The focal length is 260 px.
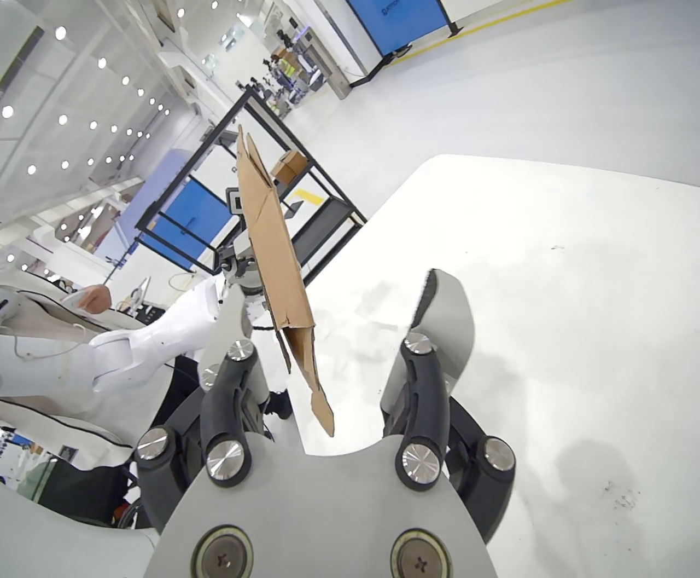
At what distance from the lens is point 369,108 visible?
331.7 cm

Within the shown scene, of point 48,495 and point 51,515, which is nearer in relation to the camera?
point 51,515

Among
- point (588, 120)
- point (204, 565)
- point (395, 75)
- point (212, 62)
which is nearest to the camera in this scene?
point (204, 565)

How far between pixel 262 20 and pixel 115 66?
2.536 metres

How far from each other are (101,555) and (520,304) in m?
0.545

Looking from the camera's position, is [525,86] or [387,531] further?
[525,86]

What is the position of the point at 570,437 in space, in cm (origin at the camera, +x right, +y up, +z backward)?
(22.7, -13.7, -22.1)

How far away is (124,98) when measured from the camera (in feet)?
14.097

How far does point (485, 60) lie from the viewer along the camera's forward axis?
78.02 inches

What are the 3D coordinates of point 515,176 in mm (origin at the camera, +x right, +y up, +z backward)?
(318, 190, -413)

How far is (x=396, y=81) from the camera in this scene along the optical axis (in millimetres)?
3190

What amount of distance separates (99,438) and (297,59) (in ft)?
17.757

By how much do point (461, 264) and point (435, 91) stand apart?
8.935ft

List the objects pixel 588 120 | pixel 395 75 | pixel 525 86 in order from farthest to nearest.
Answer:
pixel 395 75, pixel 525 86, pixel 588 120

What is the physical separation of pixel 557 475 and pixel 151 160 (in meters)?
6.382

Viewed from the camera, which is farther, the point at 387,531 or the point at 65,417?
the point at 65,417

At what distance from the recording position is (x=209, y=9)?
12.807 ft

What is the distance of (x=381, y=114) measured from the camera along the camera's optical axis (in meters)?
2.904

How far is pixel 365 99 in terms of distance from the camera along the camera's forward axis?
3595mm

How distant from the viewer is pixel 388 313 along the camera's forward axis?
45.9 cm

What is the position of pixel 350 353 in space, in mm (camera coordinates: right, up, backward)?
(38, -118, -471)

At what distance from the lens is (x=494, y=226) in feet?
1.298

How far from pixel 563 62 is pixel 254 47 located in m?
4.941
